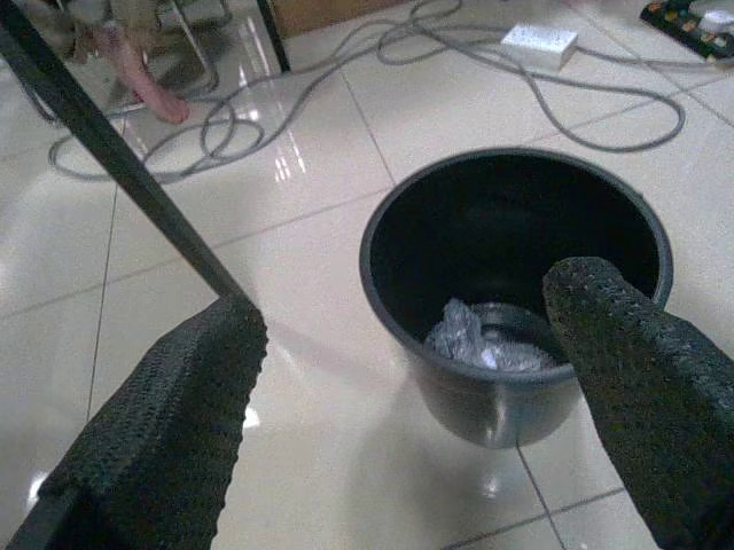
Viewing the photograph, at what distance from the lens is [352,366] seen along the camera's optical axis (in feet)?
2.172

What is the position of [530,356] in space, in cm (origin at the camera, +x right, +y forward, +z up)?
(19.0, 55.4, -9.9)

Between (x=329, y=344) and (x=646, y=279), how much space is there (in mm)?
434

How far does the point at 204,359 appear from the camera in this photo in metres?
0.074

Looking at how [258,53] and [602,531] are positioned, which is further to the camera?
[258,53]

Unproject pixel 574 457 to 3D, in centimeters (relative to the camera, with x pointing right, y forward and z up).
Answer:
(24.0, 54.9, -21.8)

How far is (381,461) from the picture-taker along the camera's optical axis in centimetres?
58.5

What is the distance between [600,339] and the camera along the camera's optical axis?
0.082 metres

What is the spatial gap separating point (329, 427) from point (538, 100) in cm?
72.9

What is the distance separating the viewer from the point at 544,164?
0.446 m

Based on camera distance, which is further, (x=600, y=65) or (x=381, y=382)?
(x=600, y=65)

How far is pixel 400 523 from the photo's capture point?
21.35 inches

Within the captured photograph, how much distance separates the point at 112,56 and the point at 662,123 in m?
1.159

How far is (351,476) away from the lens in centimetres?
58.1

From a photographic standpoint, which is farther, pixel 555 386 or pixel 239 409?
pixel 555 386

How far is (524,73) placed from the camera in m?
0.968

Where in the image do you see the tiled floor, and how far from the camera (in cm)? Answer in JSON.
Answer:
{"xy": [311, 447], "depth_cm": 60.9}

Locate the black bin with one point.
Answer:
[512, 378]

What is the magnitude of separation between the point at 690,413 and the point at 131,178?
1.670ft
